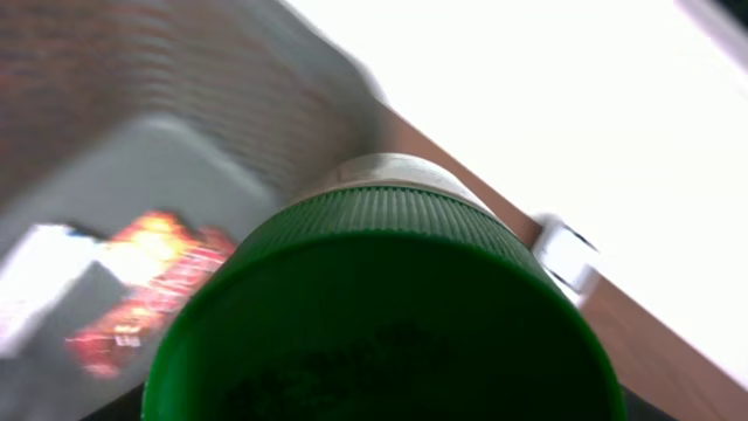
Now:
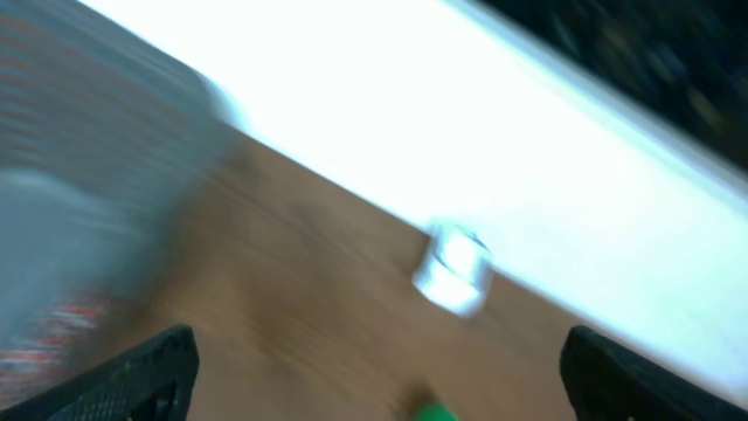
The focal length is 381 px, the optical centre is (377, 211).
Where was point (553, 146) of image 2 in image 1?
[729, 181]
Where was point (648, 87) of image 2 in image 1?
out of view
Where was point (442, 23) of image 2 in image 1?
[643, 21]
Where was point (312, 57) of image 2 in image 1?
[466, 31]
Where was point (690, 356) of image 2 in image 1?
out of view
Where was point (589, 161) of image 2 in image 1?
out of view
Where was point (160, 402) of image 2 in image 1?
on the gripper
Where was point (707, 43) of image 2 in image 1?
out of view
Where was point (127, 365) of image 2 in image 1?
on the gripper
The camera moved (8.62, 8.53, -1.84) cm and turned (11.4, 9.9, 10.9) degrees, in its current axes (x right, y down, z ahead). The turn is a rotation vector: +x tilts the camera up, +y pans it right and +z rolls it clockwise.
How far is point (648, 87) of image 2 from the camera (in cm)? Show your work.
Same point in image 1: out of view, so can't triangulate
Depth: about 57.8 cm
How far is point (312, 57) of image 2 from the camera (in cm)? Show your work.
Same point in image 1: (466, 31)
Lens distortion: small
Corrected for the turn = (466, 31) rotated by (-11.4, -9.9, -10.9) degrees = (370, 113)
Disparity in x = 370 - 312 = 58 px
Pixels from centre = 370 - 377 = -7 px
Depth = (focal length * move right - pixels from centre * move ahead) / disparity = (381 * 8.62 - (-7) * (-1.84)) / 58 = (3284.22 - 12.88) / 58 = 3271.34 / 58 = 56.4 cm
